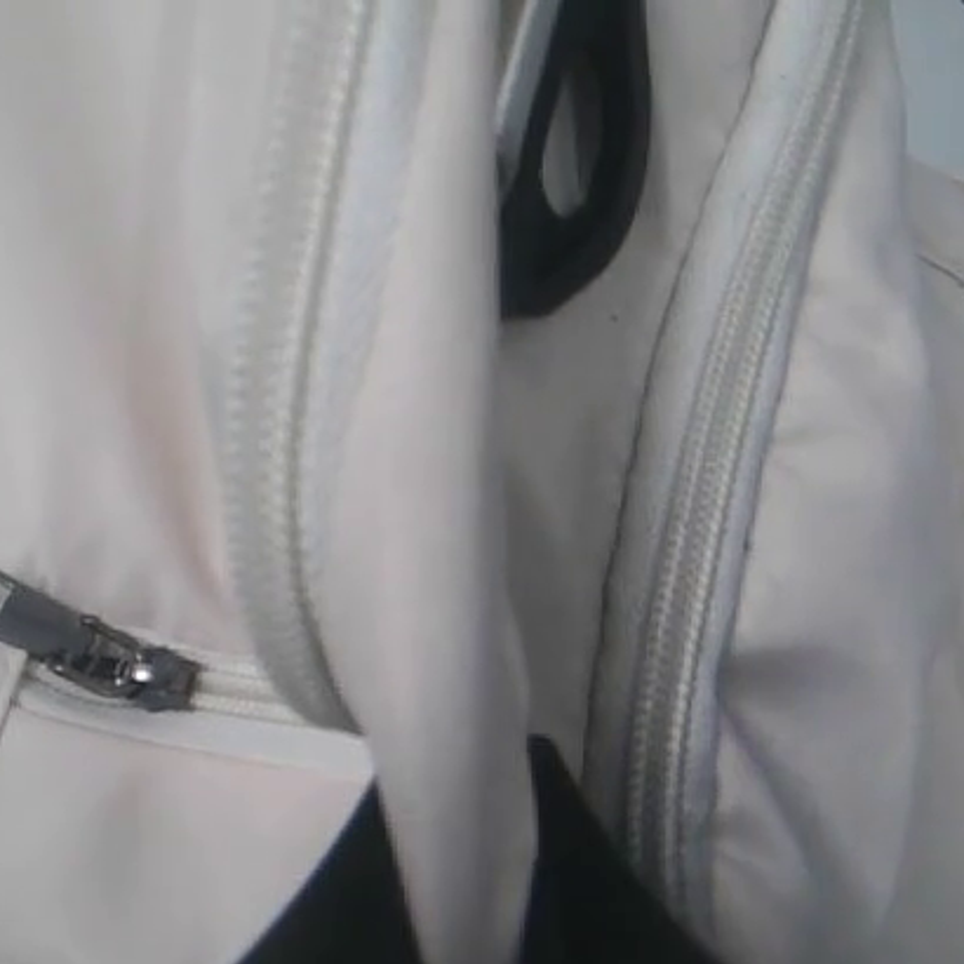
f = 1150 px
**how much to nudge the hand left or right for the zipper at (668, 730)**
Right: 22 mm

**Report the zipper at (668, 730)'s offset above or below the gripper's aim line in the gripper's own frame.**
Up: 4 mm

